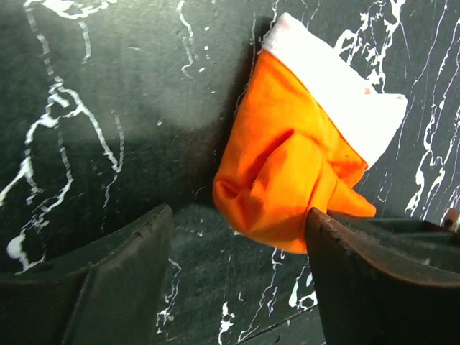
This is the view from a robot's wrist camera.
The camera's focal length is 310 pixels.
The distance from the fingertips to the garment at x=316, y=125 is 0.06 meters.
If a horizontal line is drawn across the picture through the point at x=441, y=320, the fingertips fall above it.
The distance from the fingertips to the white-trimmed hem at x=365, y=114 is 0.09 meters.
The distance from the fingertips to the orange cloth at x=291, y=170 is 0.03 meters.
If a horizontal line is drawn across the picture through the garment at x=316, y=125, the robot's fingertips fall below it.
